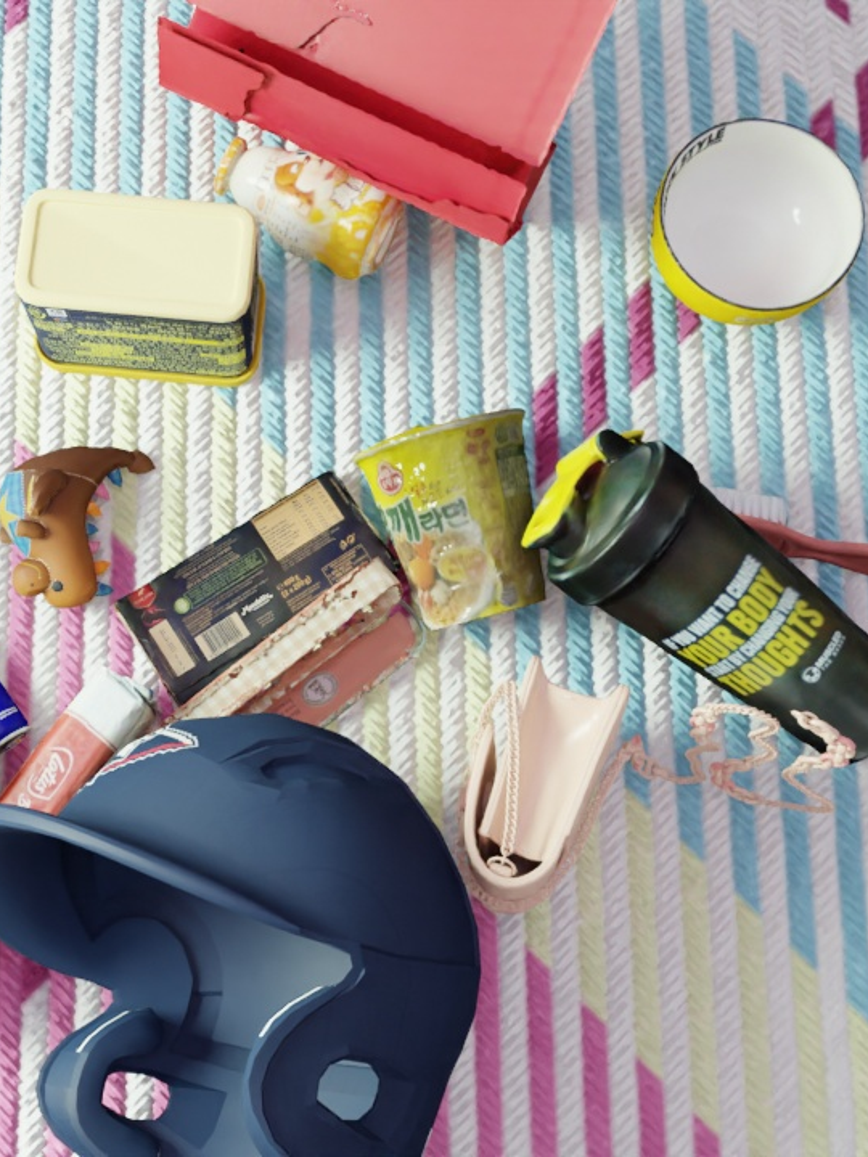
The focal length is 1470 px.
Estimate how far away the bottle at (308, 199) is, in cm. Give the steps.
Edges: (219, 162), (388, 246)
True span ≈ 11.2 cm
Apparent span = √((388 - 219)² + (246 - 162)²) = 189 px
Distance = focal length × true span / apparent span = 1470 × 11.2 / 189 = 87.1 cm
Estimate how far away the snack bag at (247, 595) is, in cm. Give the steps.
Edges: (162, 684), (390, 551)
True span ≈ 15.2 cm
Apparent span = √((390 - 162)² + (684 - 551)²) = 264 px
Distance = focal length × true span / apparent span = 1470 × 15.2 / 264 = 84.6 cm
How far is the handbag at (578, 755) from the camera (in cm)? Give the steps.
Edges: (468, 753), (854, 753)
True span ≈ 19.2 cm
Apparent span = 854 - 468 = 386 px
Distance = focal length × true span / apparent span = 1470 × 19.2 / 386 = 73.1 cm
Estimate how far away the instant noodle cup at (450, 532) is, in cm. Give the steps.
Edges: (437, 424), (482, 618)
True span ≈ 11.2 cm
Apparent span = √((482 - 437)² + (618 - 424)²) = 199 px
Distance = focal length × true span / apparent span = 1470 × 11.2 / 199 = 82.7 cm
